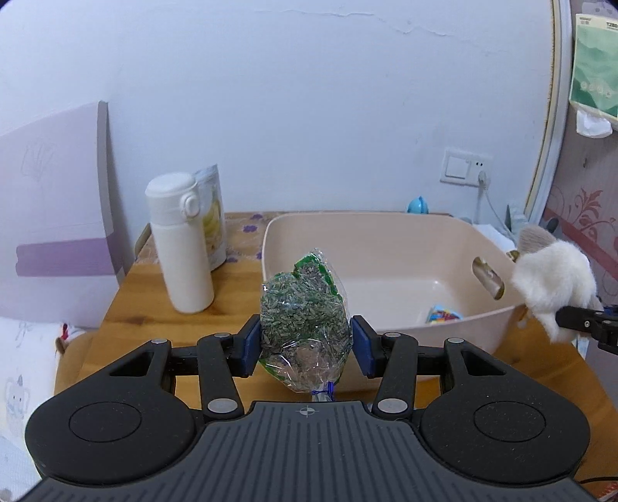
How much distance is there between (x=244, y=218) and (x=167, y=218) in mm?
329

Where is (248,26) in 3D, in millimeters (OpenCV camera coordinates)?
(-115, -443, 427)

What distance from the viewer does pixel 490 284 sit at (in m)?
0.335

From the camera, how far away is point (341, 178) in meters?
0.633

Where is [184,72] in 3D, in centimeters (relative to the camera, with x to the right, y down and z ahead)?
(-24.7, -36.2, 45.7)

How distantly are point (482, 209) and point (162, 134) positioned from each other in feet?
2.824

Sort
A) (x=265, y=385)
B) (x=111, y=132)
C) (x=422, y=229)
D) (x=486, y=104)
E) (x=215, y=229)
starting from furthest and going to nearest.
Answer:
1. (x=486, y=104)
2. (x=111, y=132)
3. (x=215, y=229)
4. (x=422, y=229)
5. (x=265, y=385)

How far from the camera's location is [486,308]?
33.7cm

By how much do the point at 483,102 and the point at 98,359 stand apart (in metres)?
0.926

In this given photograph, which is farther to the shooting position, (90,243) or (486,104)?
(486,104)

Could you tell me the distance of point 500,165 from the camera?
0.664 meters

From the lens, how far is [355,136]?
0.585m

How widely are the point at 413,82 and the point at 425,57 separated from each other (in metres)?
0.071

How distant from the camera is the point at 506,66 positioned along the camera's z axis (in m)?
0.502

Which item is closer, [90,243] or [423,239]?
[423,239]

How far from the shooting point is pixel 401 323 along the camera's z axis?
372mm

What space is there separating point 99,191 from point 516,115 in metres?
1.056

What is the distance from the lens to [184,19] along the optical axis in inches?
15.38

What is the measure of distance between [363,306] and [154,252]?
38.4cm

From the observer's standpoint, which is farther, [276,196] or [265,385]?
[276,196]

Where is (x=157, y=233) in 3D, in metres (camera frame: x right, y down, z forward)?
(-0.171, -0.023, 0.299)

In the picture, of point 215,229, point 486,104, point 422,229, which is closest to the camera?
point 422,229

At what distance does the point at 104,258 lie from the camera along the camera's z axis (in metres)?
0.523
